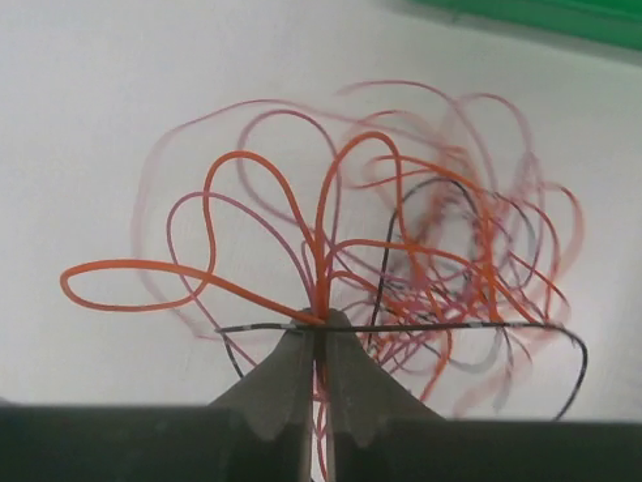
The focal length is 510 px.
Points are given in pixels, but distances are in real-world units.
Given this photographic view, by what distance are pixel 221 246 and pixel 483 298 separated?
17.5 centimetres

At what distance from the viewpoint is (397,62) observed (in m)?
0.335

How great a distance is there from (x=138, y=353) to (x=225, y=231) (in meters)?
0.104

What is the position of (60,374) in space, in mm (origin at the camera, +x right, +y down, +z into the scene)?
(-186, 95, 357)

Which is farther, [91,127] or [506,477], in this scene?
[91,127]

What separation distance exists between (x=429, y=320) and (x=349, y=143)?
12.6cm

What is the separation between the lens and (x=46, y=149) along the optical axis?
36.7 centimetres

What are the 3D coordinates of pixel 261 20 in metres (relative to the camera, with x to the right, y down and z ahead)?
(-0.040, -0.148, 0.350)

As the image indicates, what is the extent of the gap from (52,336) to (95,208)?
0.318 feet

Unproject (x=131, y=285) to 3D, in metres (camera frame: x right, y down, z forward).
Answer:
(-0.132, 0.031, 0.353)

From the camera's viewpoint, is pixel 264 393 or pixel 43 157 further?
pixel 43 157

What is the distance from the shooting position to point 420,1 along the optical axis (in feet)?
1.084

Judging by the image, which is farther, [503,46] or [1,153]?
[1,153]

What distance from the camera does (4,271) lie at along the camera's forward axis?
0.367 metres

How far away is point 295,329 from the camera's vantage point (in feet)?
0.406

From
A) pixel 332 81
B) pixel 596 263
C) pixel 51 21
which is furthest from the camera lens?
pixel 51 21

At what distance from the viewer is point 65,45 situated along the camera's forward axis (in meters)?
0.369

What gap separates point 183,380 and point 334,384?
0.923 feet

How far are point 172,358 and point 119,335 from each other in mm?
42

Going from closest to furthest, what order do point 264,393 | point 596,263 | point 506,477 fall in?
point 506,477 → point 264,393 → point 596,263

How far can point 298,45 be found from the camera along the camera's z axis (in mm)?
345

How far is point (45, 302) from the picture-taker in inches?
14.24

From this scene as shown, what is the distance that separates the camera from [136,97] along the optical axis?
1.179ft
